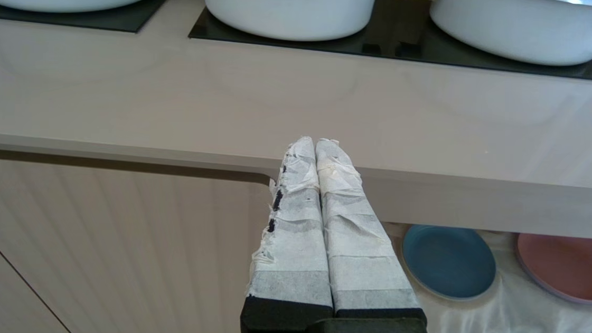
Measured from the camera, point column 31, row 269 is 51.1 centimetres away.
Comparing point column 35, row 74 with point column 513, row 276, the nearer to the camera is point column 35, row 74.
The estimated depth of point column 479, row 39 from the camera is 61.3 centimetres.
From the lens, point column 406, row 1 is about 77.6 centimetres away.
The range from the camera to point column 287, row 63 is 52.3 centimetres.
Point column 287, row 63 and point column 35, row 74 are 33.8 centimetres apart.
The Euclidean distance from point column 31, row 269 to point column 513, row 276 measures 90.9 centimetres.
